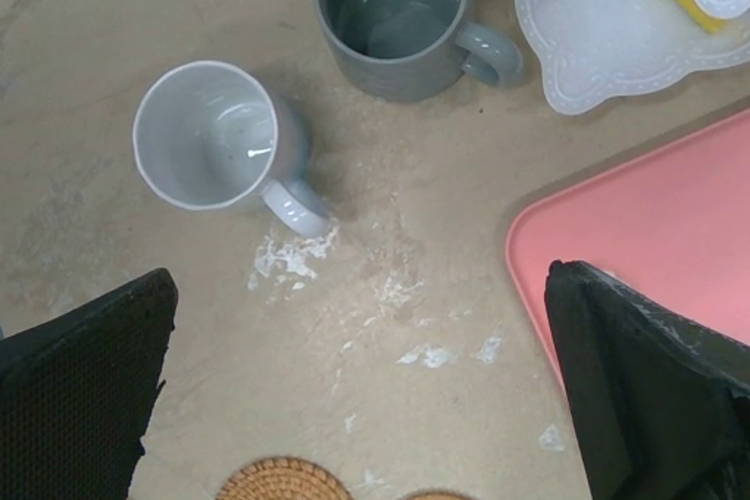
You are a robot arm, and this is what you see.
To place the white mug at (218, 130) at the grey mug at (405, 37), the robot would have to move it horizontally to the right in the image.
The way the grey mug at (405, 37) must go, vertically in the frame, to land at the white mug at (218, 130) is down.
